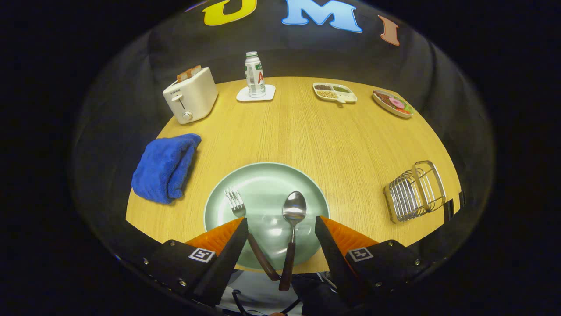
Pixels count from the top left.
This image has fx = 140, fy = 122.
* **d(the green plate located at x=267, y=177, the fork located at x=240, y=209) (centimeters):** 7.7
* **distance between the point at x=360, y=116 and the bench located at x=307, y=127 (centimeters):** 18.1
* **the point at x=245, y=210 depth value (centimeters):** 21.4
